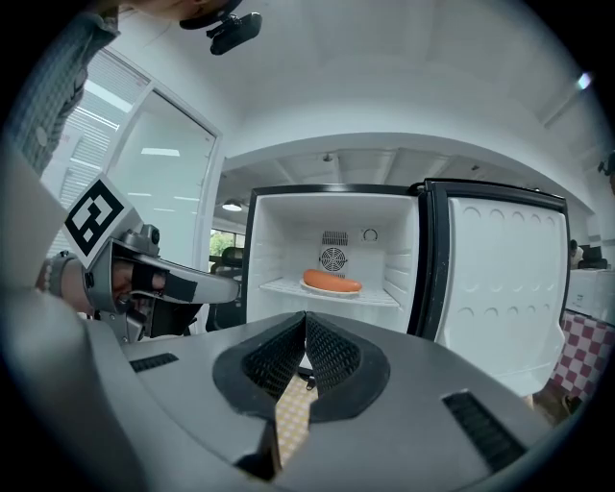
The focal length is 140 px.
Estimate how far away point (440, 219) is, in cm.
19.7
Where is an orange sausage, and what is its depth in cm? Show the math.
Pixel: (331, 282)
Edge pixels: (302, 275), (359, 291)
Size in the image = √((359 − 302)² + (291 − 275)²) = 59 px
Physical size ≈ 15.8 cm
Distance from the camera = focal length × physical size / size in the image = 140 × 15.8 / 59 = 37.5 cm
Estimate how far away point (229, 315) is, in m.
0.94
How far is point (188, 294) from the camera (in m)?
0.10
